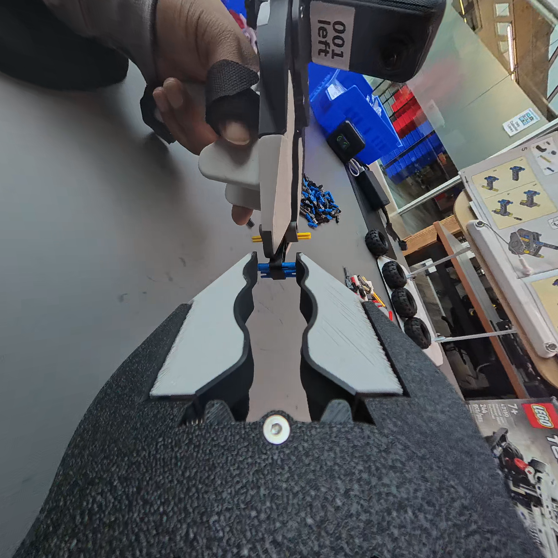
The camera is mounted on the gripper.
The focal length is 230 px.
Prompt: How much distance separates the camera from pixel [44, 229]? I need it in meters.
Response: I'd estimate 0.136 m.

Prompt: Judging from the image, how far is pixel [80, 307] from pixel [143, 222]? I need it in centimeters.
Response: It comes to 7.4 cm.

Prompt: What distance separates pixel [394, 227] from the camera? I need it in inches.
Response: About 135.0 in from the camera.

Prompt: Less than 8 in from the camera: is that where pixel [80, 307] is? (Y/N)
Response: Y

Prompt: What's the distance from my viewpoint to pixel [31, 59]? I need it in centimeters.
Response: It's 15.5 cm away.

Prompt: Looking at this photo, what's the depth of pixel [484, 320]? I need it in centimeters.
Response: I'd say 134.4 cm.

